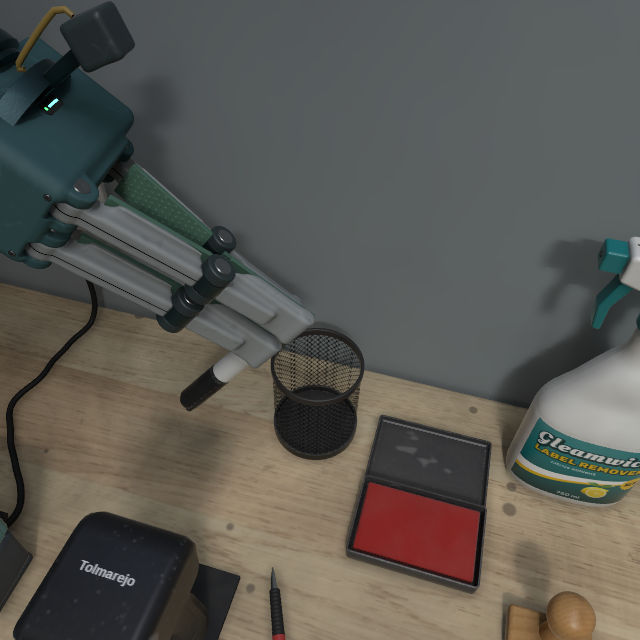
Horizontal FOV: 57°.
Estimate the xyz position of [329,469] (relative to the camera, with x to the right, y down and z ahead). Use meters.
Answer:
(0.009, 0.140, 0.551)

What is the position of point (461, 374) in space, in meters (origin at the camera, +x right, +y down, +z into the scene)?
(0.145, 0.056, 0.600)

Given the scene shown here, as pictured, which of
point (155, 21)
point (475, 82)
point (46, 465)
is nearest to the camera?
point (475, 82)

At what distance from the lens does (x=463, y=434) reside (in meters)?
0.58

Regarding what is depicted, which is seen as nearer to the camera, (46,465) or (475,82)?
(475,82)

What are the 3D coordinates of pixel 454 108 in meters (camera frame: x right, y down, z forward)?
(0.093, -0.146, 0.406)

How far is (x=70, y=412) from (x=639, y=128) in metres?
0.55

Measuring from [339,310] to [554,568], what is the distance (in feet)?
0.97

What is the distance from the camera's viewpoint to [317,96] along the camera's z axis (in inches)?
16.86

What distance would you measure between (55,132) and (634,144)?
358 millimetres

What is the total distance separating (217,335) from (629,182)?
302 mm

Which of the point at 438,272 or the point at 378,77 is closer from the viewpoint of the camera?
the point at 378,77

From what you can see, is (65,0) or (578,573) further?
(578,573)

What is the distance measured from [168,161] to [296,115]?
132mm

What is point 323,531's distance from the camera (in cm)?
51.1

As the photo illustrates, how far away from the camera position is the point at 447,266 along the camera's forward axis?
50.6 cm

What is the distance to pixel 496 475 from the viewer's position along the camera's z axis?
55.1cm

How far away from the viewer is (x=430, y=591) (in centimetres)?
47.9

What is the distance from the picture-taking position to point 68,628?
27.9cm

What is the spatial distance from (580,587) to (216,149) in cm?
47.0

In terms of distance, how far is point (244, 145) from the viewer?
18.74 inches

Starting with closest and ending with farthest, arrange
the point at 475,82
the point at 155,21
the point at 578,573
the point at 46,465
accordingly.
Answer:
the point at 475,82 → the point at 155,21 → the point at 578,573 → the point at 46,465

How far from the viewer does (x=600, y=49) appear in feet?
1.17
